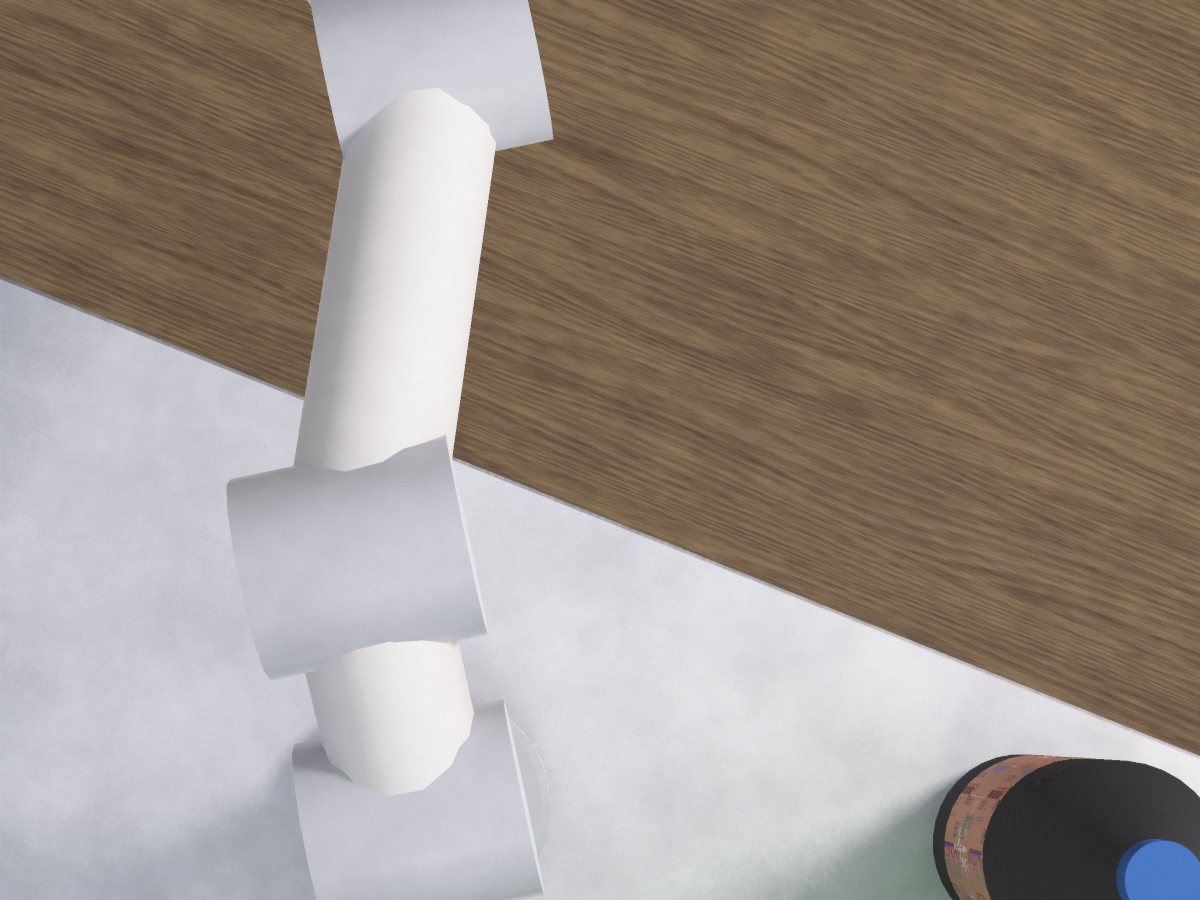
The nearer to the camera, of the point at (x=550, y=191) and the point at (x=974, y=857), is the point at (x=974, y=857).
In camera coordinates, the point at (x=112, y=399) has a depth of four feet.
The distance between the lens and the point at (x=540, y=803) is four feet.
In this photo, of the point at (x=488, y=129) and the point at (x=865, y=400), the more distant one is the point at (x=865, y=400).
